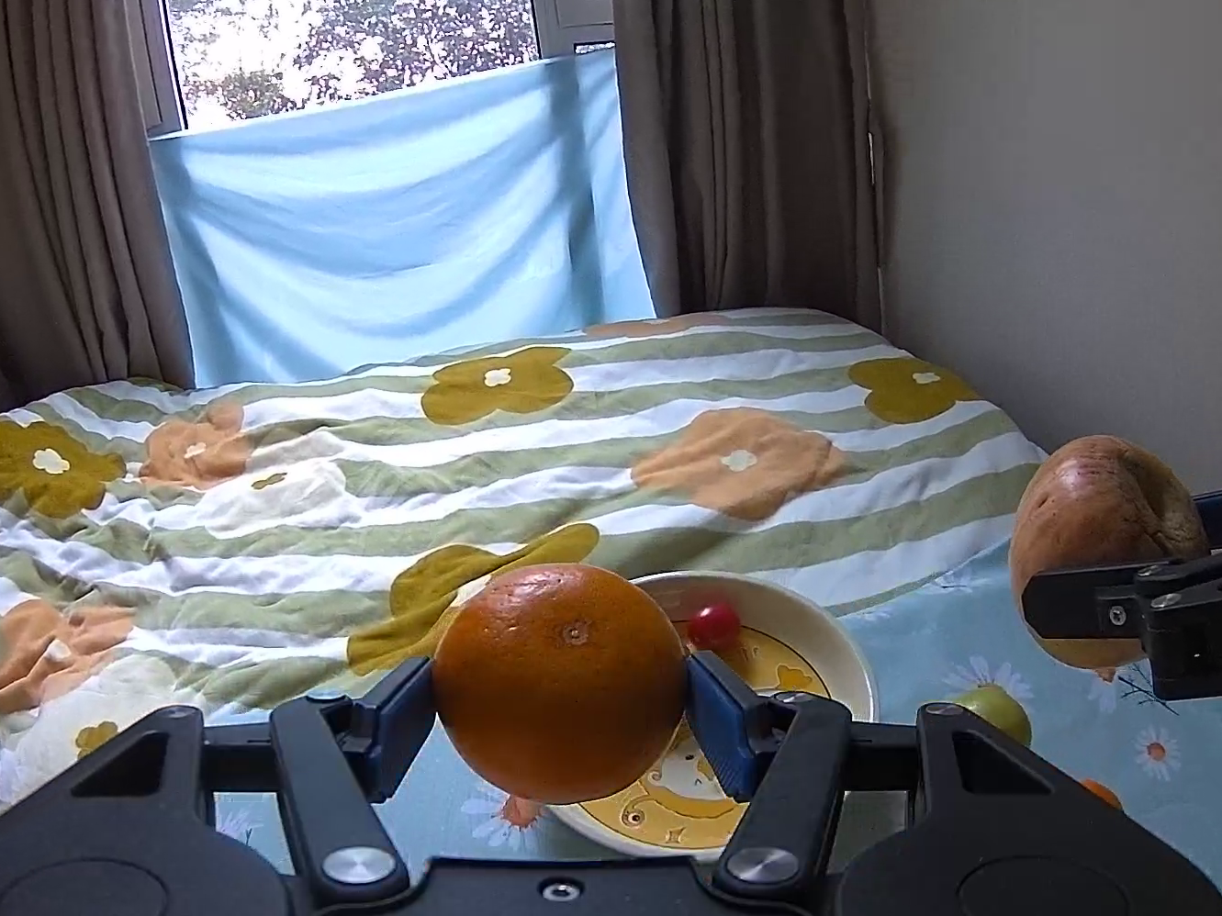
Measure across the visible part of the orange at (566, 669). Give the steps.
Real size ≈ 5.1 cm
Edges: (497, 785), (621, 578)
Size in the image = √((621 - 497)² + (785 - 578)²) = 241 px
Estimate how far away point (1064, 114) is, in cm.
70.4
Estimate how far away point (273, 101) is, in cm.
127.1
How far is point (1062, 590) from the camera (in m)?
0.14
